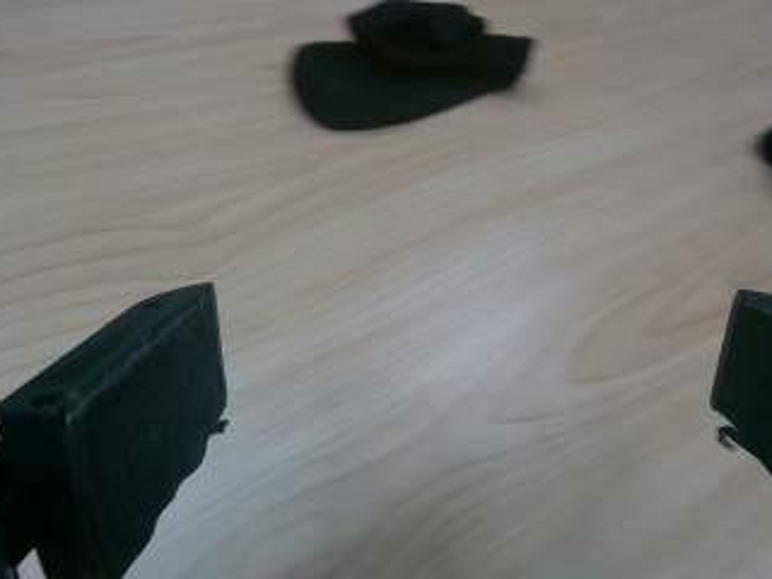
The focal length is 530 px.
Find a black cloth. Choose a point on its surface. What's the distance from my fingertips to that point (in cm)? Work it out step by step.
Where the fingertips would meet: at (464, 324), depth ≈ 11.4 cm
Black cloth: at (425, 61), depth ≈ 26.9 cm
Forward = object depth - fingertip depth = 26.9 - 11.4 = 15.5 cm
Right of the fingertips ≈ -0.7 cm
Down from the fingertips ≈ -12.5 cm
Total distance = √(forward² + right² + down²) = √(15.5² + (-0.7)² + (-12.5)²) = 19.9 cm
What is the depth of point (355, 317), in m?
0.173
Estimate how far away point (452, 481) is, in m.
0.139
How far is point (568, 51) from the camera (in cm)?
33.8
